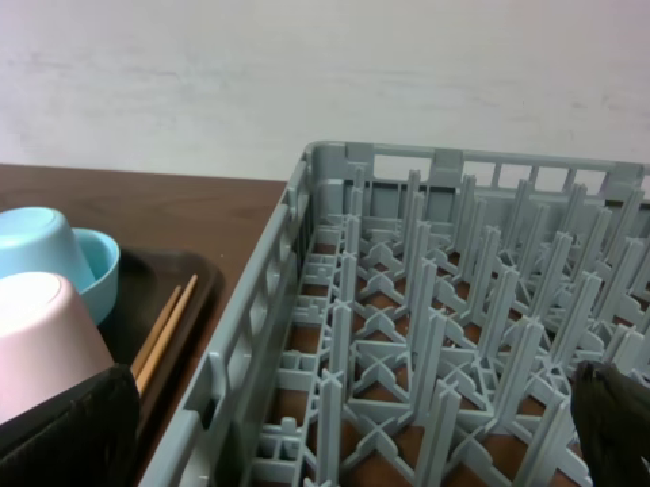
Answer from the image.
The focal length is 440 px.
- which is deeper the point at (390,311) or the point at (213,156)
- The point at (213,156), it's more distant.
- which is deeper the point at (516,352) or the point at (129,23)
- The point at (129,23), it's more distant.
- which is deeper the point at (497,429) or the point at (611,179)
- The point at (611,179), it's more distant.
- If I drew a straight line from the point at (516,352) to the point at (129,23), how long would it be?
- About 551 millimeters.
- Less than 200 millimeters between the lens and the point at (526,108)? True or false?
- False.
